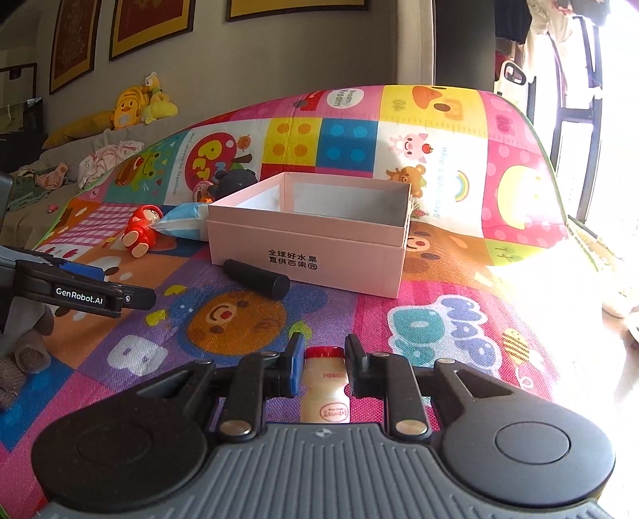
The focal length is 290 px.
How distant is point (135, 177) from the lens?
0.542 meters

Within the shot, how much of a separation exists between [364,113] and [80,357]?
1.763 feet

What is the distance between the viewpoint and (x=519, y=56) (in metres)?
1.384

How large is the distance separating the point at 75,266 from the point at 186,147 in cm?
39.7

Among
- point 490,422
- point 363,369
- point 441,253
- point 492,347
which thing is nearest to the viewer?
point 490,422

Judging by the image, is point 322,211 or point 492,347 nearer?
point 492,347

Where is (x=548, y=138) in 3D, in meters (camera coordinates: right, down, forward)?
(2.396, -1.384, 2.257)

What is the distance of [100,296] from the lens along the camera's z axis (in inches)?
5.95

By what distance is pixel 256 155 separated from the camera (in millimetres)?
507

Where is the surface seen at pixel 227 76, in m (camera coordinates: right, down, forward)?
(-0.469, -0.943, 1.181)

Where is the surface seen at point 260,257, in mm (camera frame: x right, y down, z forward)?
(-62, -11, 287)

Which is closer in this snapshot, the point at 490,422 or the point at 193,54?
the point at 490,422

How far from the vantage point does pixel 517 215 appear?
1.479ft

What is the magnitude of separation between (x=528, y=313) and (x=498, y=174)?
0.945 feet

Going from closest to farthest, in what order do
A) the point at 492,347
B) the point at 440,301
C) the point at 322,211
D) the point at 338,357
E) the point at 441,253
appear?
1. the point at 338,357
2. the point at 492,347
3. the point at 440,301
4. the point at 441,253
5. the point at 322,211

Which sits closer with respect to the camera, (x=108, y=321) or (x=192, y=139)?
(x=108, y=321)

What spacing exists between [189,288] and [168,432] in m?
0.244

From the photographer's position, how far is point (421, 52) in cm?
57.7

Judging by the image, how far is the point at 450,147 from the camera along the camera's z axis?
1.476 ft

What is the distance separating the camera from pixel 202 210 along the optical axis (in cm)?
34.3

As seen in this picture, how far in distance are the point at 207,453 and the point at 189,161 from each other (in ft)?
1.953

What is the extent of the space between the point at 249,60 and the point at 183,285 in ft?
4.429

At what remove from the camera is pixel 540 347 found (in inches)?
8.37
